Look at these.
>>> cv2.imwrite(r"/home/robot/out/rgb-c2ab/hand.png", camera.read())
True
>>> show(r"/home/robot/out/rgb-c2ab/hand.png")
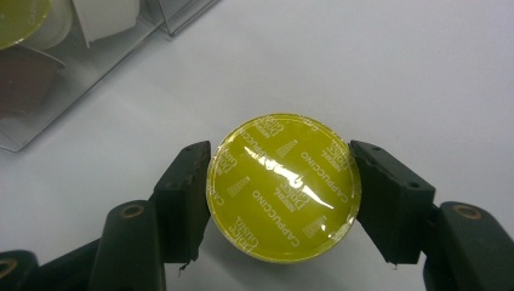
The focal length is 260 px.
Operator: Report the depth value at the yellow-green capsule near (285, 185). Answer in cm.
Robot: It's roughly 8.7 centimetres from the lens.
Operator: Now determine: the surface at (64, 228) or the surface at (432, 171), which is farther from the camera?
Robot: The surface at (432, 171) is further.
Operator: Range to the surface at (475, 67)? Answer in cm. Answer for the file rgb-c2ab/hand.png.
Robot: The camera is 16.7 centimetres from the surface at (475, 67).
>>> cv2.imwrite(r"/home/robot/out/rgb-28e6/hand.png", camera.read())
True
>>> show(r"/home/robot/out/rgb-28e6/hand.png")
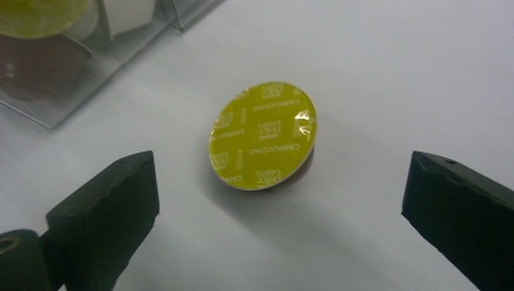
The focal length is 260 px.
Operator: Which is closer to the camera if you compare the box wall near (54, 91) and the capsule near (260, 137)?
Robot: Looks like the capsule.
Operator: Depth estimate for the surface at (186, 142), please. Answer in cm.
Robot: Maybe 15.3 centimetres.
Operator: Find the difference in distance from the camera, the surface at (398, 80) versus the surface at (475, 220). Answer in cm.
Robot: 11.2 centimetres, approximately.
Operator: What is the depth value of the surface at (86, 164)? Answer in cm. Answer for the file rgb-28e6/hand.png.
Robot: It's roughly 14.6 centimetres from the lens.
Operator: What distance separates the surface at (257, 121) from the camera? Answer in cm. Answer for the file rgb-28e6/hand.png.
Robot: 12.0 centimetres, roughly.
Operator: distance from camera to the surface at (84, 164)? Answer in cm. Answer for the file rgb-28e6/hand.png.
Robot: 14.6 centimetres from the camera.
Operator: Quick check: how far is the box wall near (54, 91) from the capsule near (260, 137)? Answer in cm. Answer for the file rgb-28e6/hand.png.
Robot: It comes to 11.8 centimetres.
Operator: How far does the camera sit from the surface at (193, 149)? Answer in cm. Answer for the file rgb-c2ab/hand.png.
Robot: I'd say 9.3 centimetres.
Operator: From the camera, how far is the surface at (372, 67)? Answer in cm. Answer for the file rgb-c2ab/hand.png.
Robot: Depth: 16.3 centimetres.
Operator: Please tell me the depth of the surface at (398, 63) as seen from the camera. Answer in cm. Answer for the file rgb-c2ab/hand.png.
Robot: The depth is 16.5 centimetres.
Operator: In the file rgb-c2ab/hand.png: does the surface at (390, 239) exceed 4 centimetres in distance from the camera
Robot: yes
